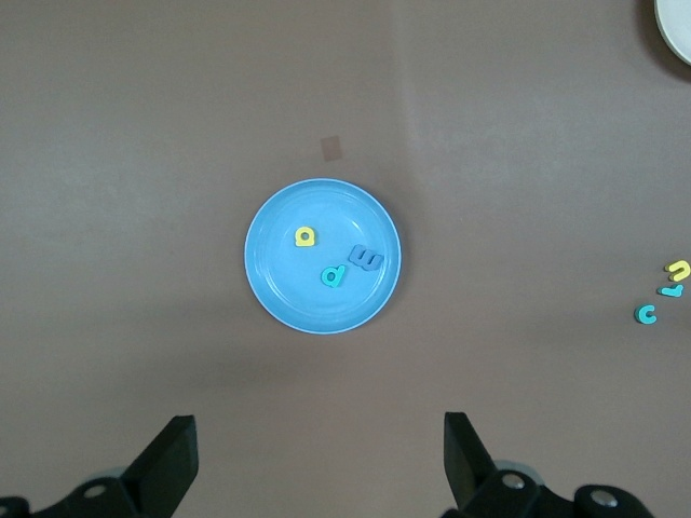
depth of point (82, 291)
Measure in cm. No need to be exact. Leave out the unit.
57
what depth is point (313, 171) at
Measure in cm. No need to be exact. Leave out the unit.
54
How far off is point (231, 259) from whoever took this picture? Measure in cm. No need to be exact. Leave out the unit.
56
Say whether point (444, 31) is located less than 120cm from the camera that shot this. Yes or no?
yes
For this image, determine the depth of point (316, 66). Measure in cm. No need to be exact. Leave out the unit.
53
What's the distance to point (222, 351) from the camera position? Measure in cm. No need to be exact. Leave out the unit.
57
